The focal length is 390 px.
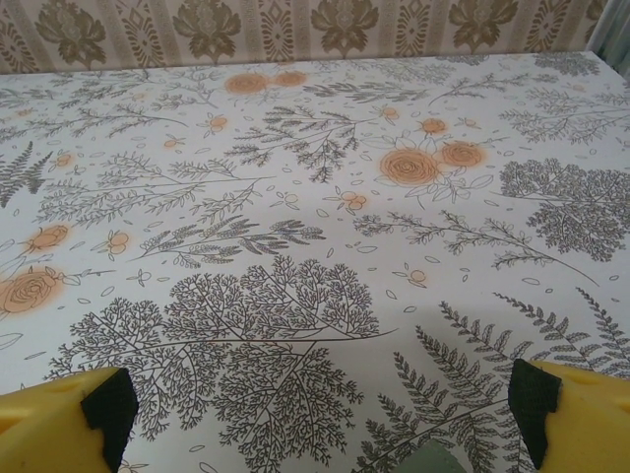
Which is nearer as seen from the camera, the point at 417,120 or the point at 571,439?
the point at 571,439

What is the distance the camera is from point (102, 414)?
0.265 feet

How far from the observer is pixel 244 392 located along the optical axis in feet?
0.550

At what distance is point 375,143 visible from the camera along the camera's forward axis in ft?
0.940

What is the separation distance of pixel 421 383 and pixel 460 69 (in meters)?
0.309

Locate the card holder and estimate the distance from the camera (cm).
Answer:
[434,459], 14.6 cm

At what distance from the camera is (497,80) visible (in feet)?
1.134

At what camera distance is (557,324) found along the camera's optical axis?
0.605 ft

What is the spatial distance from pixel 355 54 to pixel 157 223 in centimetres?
30.0

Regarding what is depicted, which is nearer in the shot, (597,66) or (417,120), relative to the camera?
(417,120)

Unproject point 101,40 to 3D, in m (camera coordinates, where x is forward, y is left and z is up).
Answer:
(0.401, 0.228, 0.206)

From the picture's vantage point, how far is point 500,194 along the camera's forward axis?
246 millimetres

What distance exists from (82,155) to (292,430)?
256 mm

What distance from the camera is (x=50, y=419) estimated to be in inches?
2.62

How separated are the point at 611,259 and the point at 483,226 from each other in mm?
68

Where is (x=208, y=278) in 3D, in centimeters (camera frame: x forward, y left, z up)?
(20.9, 6.0, -2.3)

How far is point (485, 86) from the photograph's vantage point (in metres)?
0.340

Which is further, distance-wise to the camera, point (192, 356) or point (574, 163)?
point (574, 163)
